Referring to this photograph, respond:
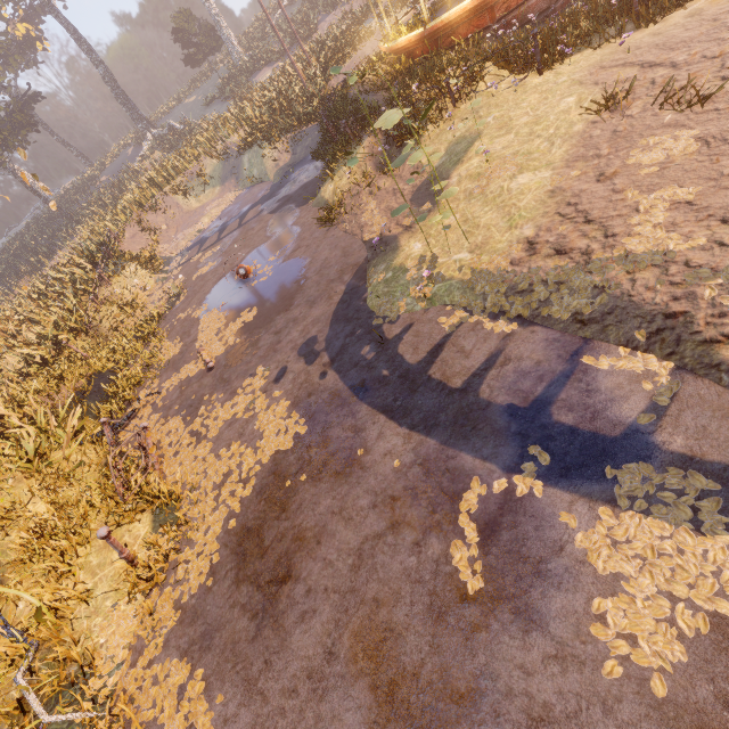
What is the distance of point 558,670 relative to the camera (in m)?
2.93

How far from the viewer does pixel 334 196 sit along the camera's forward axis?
38.7 ft

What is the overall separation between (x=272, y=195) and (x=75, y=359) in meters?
10.2

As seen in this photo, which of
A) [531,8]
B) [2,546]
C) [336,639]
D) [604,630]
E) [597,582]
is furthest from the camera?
[531,8]

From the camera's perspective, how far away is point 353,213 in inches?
395

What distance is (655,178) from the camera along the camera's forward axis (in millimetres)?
4930

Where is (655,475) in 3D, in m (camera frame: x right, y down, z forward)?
(2.68, 1.02, 3.36)

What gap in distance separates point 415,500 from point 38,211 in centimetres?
6909

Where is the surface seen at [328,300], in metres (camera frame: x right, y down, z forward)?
(-0.81, -1.46, 8.25)

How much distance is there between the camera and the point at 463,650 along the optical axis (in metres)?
3.30

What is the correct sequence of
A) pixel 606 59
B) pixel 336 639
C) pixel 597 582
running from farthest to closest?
pixel 606 59, pixel 336 639, pixel 597 582

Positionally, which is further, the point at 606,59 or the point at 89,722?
the point at 606,59

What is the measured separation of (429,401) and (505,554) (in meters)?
2.11

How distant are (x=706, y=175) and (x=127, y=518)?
9970 millimetres

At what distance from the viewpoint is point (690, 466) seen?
3.29 m

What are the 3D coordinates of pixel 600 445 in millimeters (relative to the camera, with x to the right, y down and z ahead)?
(2429, 837, 3746)

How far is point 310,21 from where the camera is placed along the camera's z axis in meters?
30.9

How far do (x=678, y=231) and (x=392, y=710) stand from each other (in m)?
5.87

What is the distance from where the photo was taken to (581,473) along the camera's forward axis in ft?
12.1

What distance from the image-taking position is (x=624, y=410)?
3834 millimetres

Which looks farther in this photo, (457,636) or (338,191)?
(338,191)

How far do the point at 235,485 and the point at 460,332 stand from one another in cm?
446

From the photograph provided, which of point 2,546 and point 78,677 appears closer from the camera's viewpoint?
point 78,677
